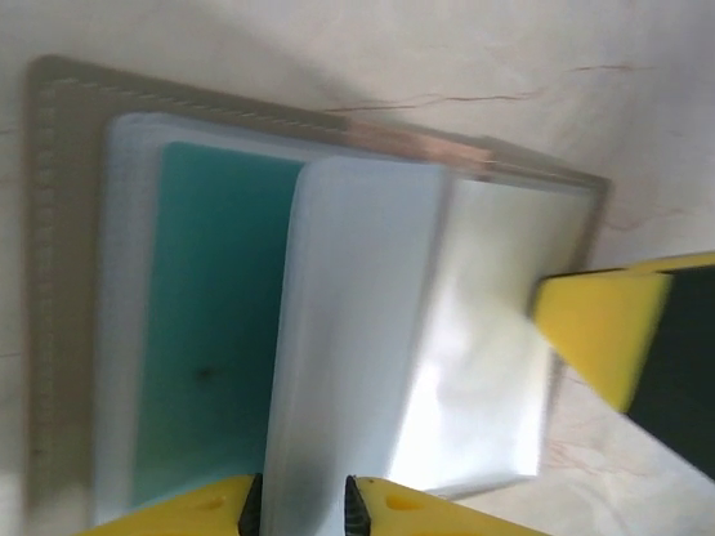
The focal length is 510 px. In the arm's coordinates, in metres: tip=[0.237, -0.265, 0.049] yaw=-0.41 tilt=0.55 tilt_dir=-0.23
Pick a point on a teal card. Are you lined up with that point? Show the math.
Teal card: pixel (213, 322)
Where the gripper would land: (288, 481)
Gap right in the image ~ -0.004 m
Gap up in the image ~ 0.027 m
Image right, in the arm's axes = (cos(yaw), sin(yaw)) = (cos(-0.41), sin(-0.41)) = (0.917, -0.399)
Image up, in the arm's axes = (-sin(yaw), cos(yaw)) = (0.399, 0.917)
Move = gap right * image right + gap up * image up = -0.004 * (0.917, -0.399) + 0.027 * (0.399, 0.917) = (0.007, 0.026) m
Target = tip + move = (0.237, -0.265) + (0.007, 0.026) = (0.244, -0.239) m
Length of the move = sqrt(0.007**2 + 0.026**2) = 0.027 m
Lined up (within 0.02 m)? 0.027 >= 0.02, so no
